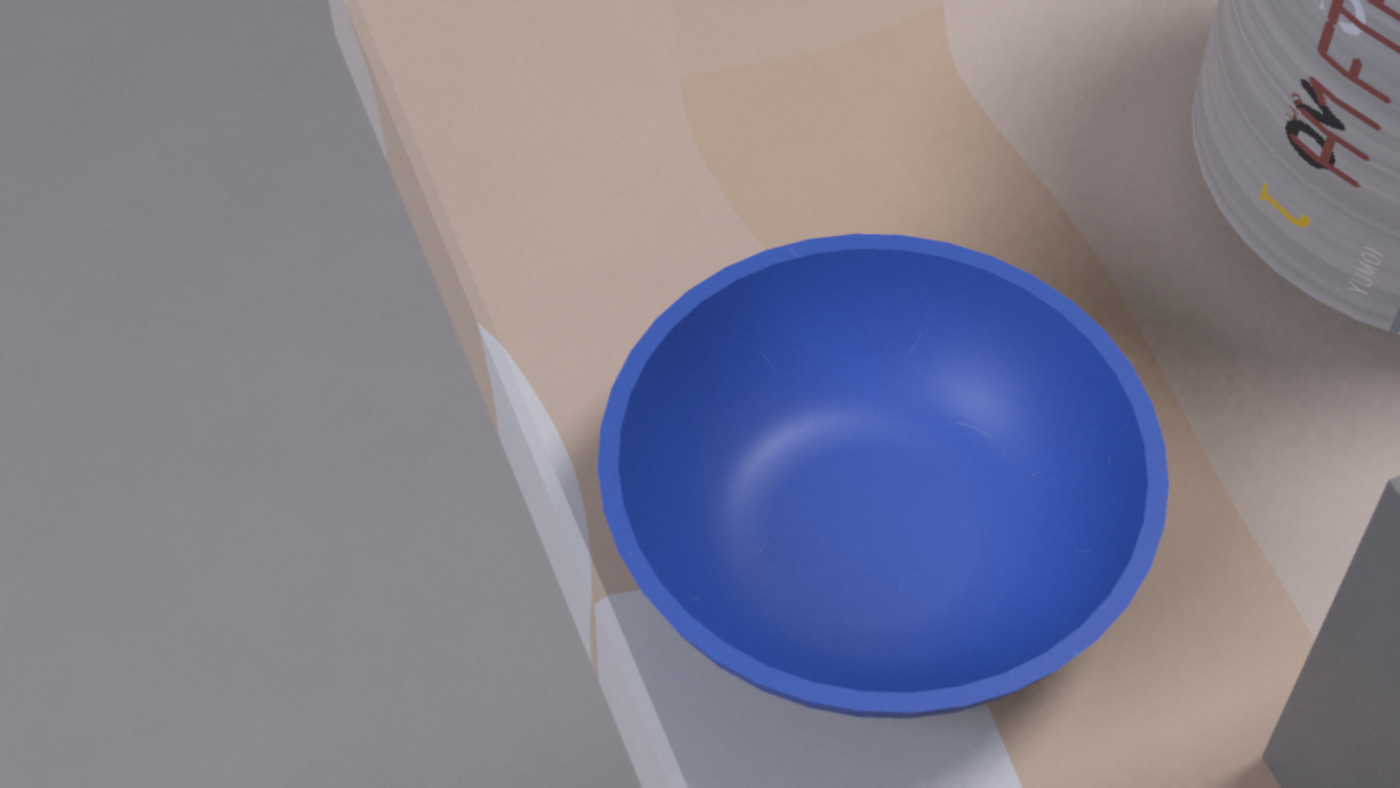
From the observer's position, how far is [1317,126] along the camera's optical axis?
357mm

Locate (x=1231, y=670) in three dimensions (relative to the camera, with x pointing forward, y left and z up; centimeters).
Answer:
(34.9, -7.9, -4.1)

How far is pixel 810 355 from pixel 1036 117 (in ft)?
0.24

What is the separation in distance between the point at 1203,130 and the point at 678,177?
0.09 meters

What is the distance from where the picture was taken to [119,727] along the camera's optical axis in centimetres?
116.0

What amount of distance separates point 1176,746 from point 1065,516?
3.8cm

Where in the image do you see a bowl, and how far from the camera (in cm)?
(882,475), 36.4 cm

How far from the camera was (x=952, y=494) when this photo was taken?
14.25 inches

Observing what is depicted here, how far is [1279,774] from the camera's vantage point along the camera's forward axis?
33.7cm

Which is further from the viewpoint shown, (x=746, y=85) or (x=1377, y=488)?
(x=746, y=85)

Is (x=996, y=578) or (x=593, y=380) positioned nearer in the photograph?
(x=996, y=578)

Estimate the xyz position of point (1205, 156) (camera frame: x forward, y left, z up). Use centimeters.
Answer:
(39.4, -8.5, 4.0)

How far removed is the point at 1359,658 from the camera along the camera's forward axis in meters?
0.30

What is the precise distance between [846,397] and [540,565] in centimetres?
85.5

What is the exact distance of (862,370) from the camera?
0.37 metres

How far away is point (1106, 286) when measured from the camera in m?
0.39

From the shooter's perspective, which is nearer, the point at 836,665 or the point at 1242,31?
the point at 836,665

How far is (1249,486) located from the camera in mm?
368
